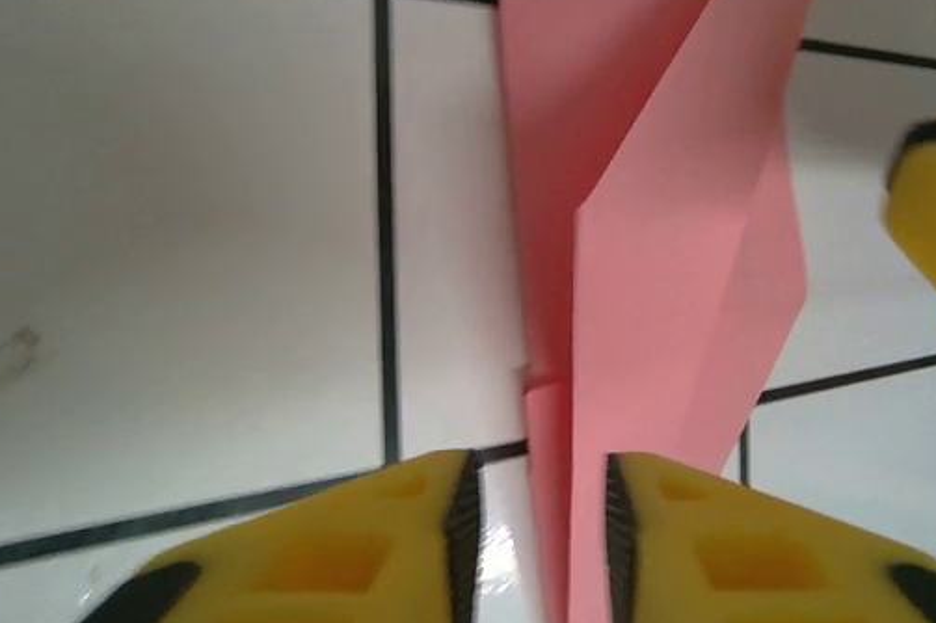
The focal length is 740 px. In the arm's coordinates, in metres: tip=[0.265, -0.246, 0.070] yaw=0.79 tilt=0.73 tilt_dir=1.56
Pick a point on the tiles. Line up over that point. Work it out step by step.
Tiles: at (462, 212)
Going straight down, the gripper lands at: (370, 394)
Error right in the image ≈ 0.020 m
Error up in the image ≈ 0.037 m
Image right, in the arm's axes = (cos(yaw), sin(yaw)) = (cos(0.79), sin(0.79)) = (0.704, 0.710)
Image up, in the arm's axes = (-sin(yaw), cos(yaw)) = (-0.710, 0.704)
Move = error right × image right + error up × image up = 0.020 × (0.704, 0.710) + 0.037 × (-0.710, 0.704) = (-0.012, 0.040) m
Target = tip + move = (0.265, -0.246) + (-0.012, 0.040) = (0.253, -0.206) m
Distance to move = √((-0.012)² + 0.040²) = 0.042 m
Lined up before moving (within 0.02 m)? 0.042 ≥ 0.02, so no
